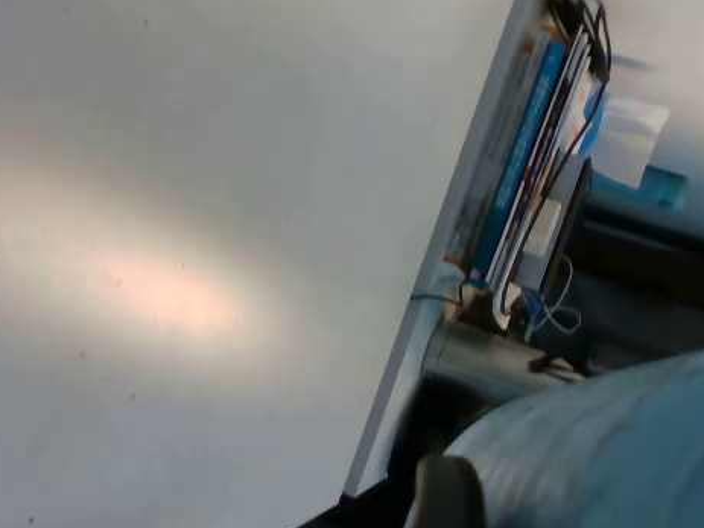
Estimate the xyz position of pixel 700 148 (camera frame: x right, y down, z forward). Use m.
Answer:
(0.323, -0.107, 0.856)

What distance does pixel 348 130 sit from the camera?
0.459m

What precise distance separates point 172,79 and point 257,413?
0.668 feet

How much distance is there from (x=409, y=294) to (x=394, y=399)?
0.290 ft

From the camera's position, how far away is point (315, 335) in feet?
1.650

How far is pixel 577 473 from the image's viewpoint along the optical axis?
114mm

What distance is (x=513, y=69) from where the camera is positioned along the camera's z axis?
2.127 feet

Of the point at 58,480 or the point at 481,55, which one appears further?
the point at 481,55

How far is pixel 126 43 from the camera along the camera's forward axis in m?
0.288

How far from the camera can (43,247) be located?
27.9 centimetres

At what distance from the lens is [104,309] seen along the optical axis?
1.039 ft

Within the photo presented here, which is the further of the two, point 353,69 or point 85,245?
point 353,69

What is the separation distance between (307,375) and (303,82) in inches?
7.05

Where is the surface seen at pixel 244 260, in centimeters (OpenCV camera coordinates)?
(-4.7, -0.1, 39.9)

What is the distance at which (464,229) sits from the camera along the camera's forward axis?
656mm

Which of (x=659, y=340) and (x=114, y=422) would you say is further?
(x=659, y=340)

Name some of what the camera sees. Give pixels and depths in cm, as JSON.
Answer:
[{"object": "white table", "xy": [120, 229], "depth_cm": 31.2}, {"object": "cup", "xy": [668, 501], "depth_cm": 10.2}]

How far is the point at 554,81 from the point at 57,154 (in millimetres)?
440
